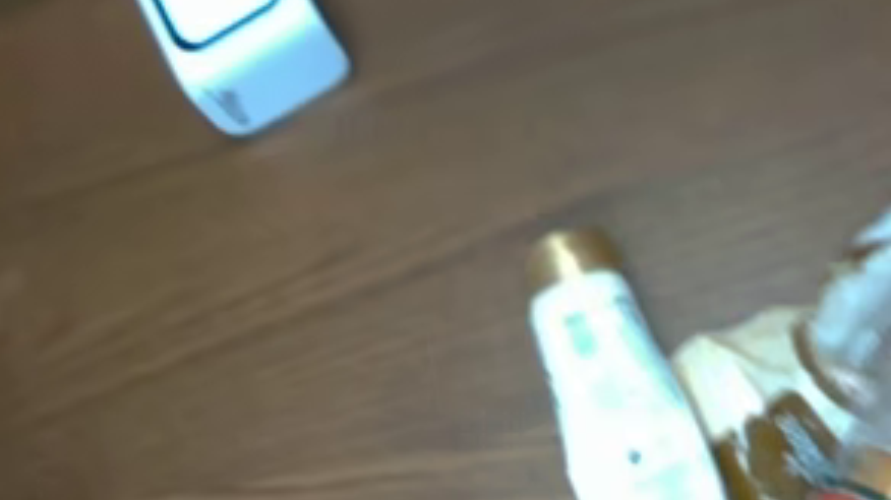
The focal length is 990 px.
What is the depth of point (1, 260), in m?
0.641
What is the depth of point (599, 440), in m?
0.442
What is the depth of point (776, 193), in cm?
48.9
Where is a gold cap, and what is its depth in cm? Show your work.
Pixel: (572, 254)
Edges: (529, 265), (612, 244)
Size in the image = √((612 - 529)² + (265 - 244)²) = 86 px
Actual size ≈ 4.1 cm
Depth = focal length × actual size / size in the image = 990 × 4.1 / 86 = 47.2 cm
